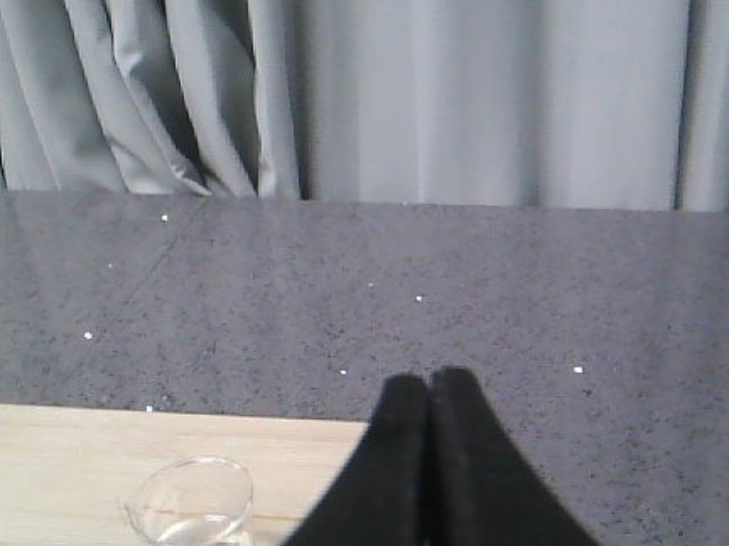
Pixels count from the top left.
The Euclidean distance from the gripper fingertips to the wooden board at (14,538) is 36.9 cm.
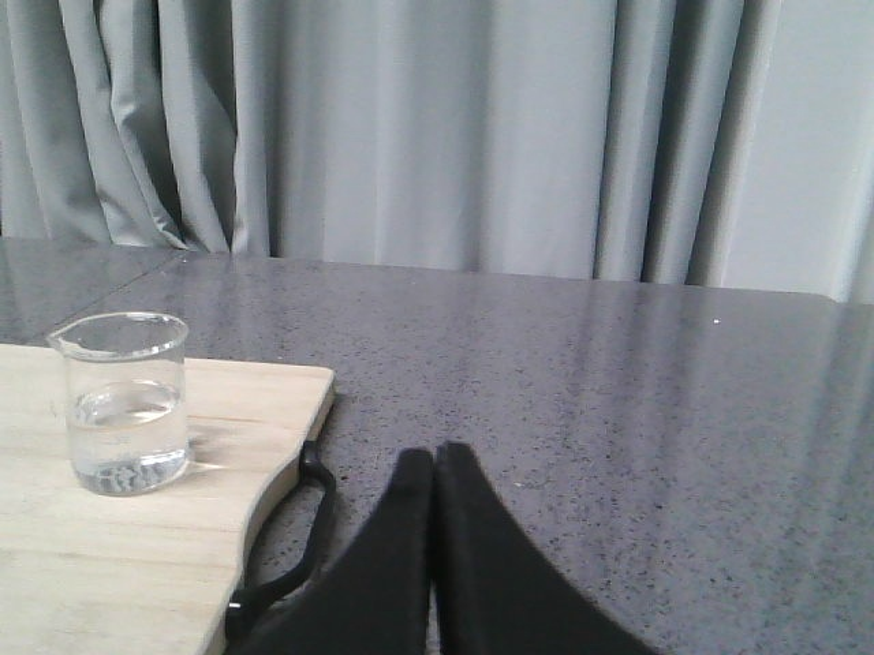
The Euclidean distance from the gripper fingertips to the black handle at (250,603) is 13.9 cm.
